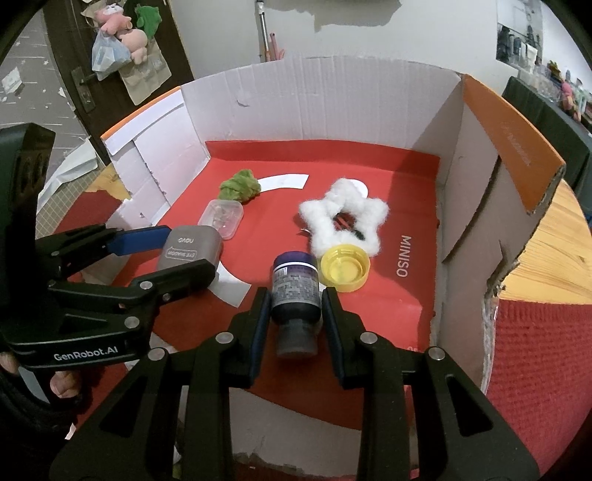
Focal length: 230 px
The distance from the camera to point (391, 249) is 15cm.
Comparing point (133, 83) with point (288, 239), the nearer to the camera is point (288, 239).
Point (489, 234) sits 8cm from the camera.
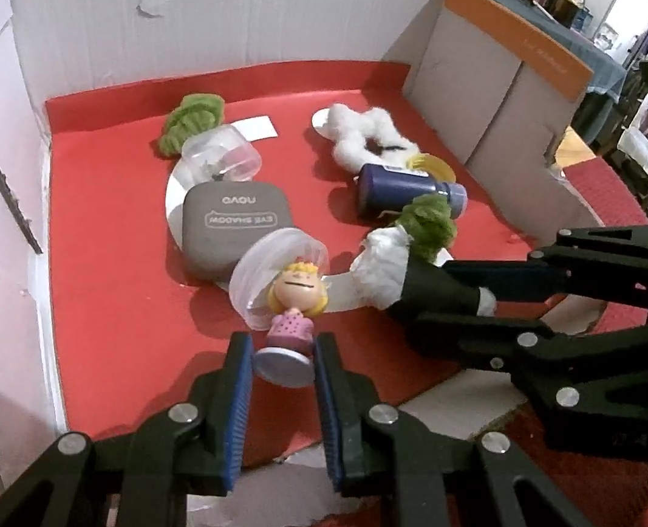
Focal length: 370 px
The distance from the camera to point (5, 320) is 9cm.
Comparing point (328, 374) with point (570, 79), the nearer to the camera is point (328, 374).
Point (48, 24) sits 12cm from the camera.
